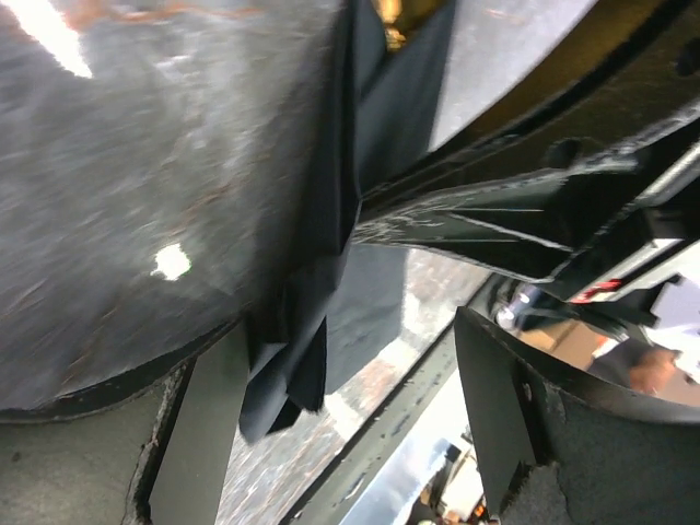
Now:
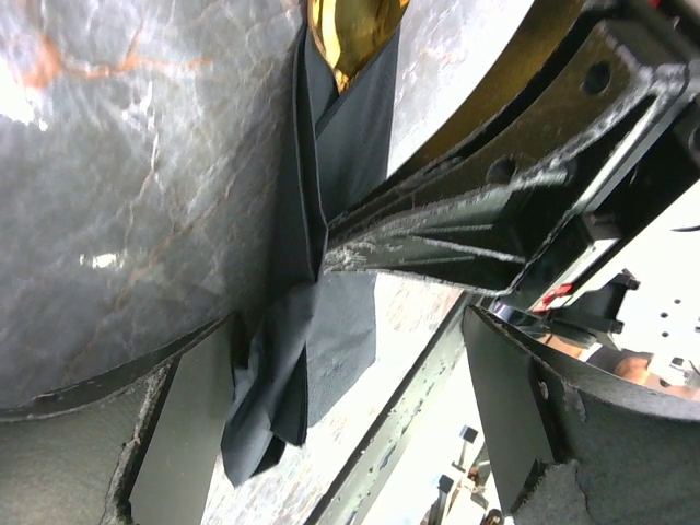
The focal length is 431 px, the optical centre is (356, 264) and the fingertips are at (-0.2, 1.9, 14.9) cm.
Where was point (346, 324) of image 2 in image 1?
[374, 295]
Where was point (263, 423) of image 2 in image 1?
[279, 386]
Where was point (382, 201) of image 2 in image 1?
[426, 174]
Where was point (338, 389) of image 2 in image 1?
[360, 360]
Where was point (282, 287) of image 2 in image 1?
[308, 256]
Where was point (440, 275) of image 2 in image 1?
[478, 256]
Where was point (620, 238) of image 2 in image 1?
[684, 239]
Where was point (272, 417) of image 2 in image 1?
[289, 381]
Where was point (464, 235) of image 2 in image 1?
[509, 218]
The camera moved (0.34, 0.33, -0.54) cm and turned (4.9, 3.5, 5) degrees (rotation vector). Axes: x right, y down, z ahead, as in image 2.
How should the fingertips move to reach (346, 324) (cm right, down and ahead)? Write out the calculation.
Same point in image 1: (374, 295)
Lens distortion: small
Corrected for the turn = (374, 295) rotated by (-4.9, -3.5, -5) degrees = (352, 332)
Parallax in y = 332 - 324 = 8 px, too small to triangulate
Estimated depth ~ 20.3 cm
Right of the camera = (x - centre x) * depth / focal length = (346 - 356) * 20.3 / 431 = -0.5 cm
Down from the camera = (y - centre y) * depth / focal length = (324 - 264) * 20.3 / 431 = 2.8 cm
From the fingertips = (right, down, depth) - fingertips = (-0.5, 2.8, 20.3) - (-0.2, 1.9, 14.9) = (-0.3, 0.9, 5.4) cm
Would the fingertips close on that exact spot? no
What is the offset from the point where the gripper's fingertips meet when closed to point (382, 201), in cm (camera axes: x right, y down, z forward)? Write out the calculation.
Same point in image 1: (426, 174)
Lens distortion: small, but the shift is too small to rely on once the turn is undone
Estimated depth ~ 15.1 cm
Right of the camera = (x - centre x) * depth / focal length = (382 - 356) * 15.1 / 431 = 0.9 cm
Down from the camera = (y - centre y) * depth / focal length = (201 - 264) * 15.1 / 431 = -2.2 cm
From the fingertips = (right, down, depth) - fingertips = (0.9, -2.2, 15.1) - (-0.2, 1.9, 14.9) = (1.1, -4.1, 0.2) cm
Would the fingertips close on that exact spot? no
